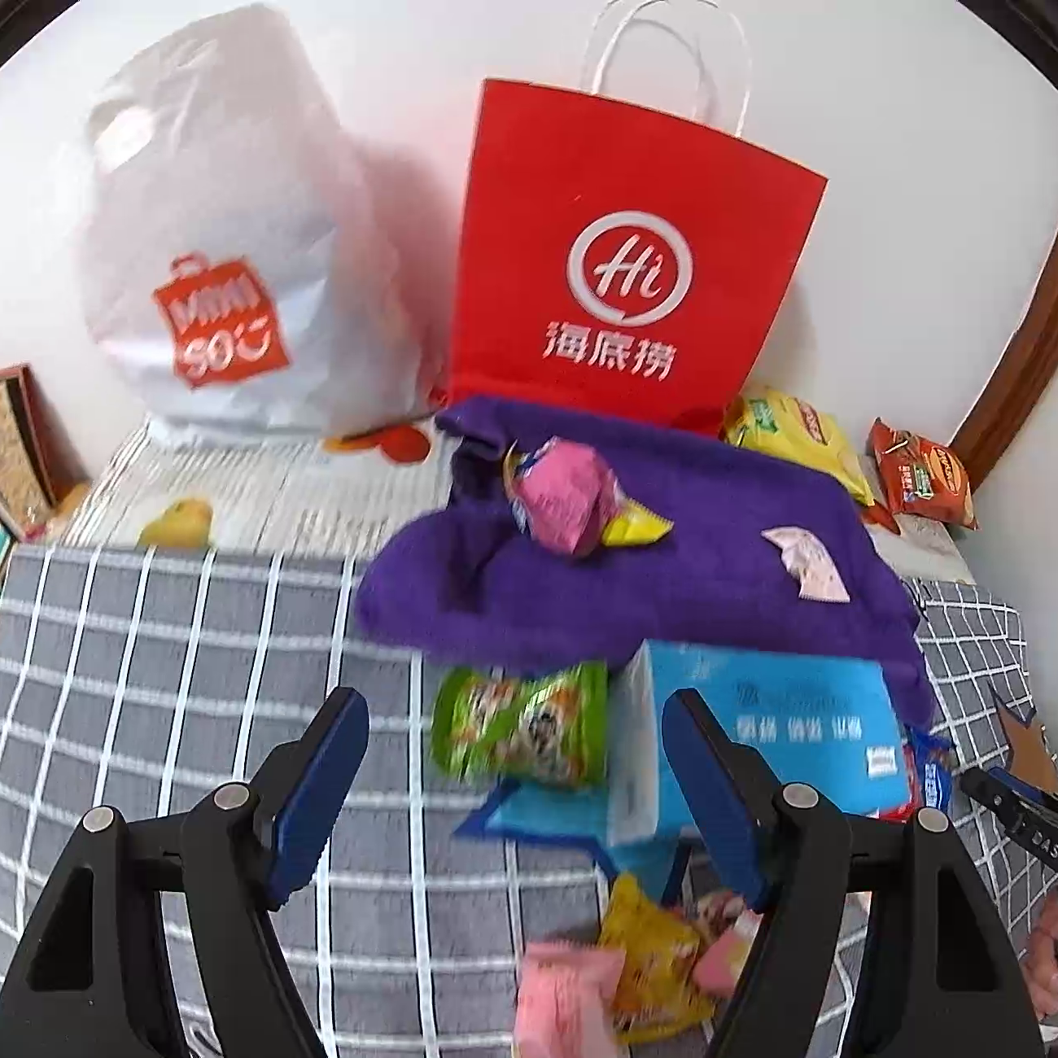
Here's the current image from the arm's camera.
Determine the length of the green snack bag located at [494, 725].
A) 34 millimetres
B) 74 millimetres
B
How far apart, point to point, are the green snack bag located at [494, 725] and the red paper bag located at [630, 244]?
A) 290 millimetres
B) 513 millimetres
A
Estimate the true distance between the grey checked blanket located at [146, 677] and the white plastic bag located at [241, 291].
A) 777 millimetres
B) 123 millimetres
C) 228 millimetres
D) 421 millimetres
C
